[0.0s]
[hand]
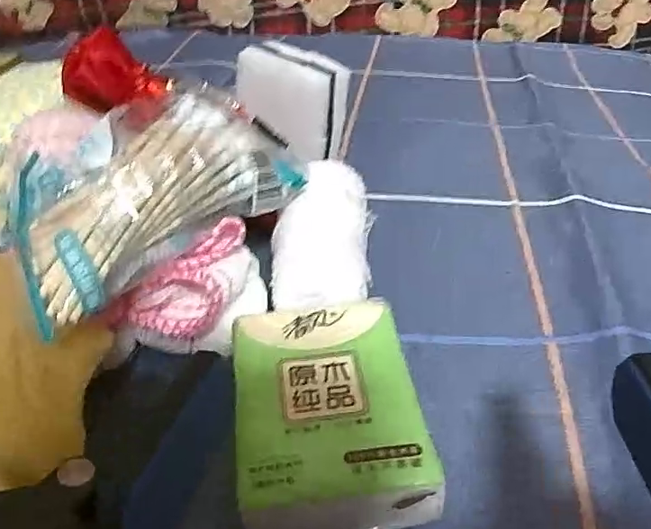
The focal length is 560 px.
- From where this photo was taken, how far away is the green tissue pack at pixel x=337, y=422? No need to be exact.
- 134 mm.
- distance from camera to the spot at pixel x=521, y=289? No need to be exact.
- 208 mm.
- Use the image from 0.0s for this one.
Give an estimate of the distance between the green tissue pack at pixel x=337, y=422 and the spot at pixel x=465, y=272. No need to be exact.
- 106 mm.
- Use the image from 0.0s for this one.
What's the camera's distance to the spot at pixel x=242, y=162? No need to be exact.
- 183 mm.
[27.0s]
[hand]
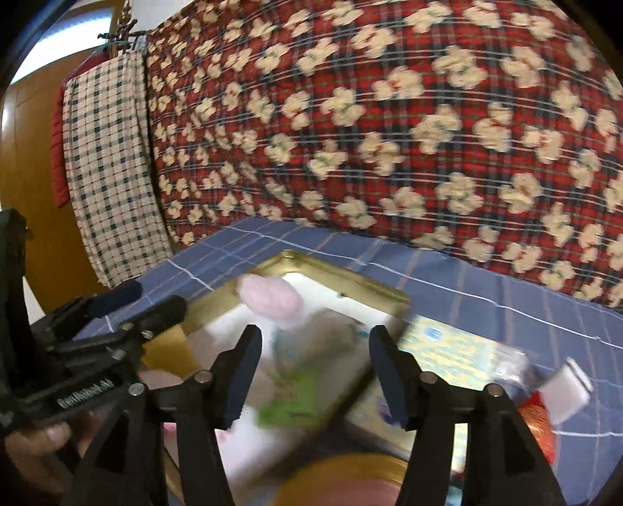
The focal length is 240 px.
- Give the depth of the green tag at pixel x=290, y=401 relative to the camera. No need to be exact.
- 171 mm.
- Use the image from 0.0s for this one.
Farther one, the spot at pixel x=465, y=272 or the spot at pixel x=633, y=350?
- The spot at pixel x=465, y=272.
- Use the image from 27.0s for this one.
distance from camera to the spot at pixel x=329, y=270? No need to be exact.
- 315 mm.
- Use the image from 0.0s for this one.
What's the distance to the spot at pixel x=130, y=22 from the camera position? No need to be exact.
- 512 mm.
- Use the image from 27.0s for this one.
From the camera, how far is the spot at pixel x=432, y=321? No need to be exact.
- 205 mm.
